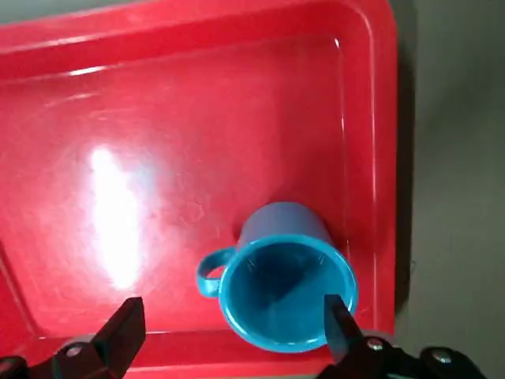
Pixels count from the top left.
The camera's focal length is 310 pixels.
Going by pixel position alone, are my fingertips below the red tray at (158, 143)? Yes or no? Yes.
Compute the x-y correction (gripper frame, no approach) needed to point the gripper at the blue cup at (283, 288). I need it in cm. Right: 3.0cm, down: 2.5cm.
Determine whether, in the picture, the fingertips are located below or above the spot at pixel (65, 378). Above.
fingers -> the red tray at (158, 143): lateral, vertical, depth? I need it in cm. Left: 5.9cm, up: 8.1cm, forward: 6.9cm.
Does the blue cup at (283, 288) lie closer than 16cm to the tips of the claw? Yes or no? Yes.
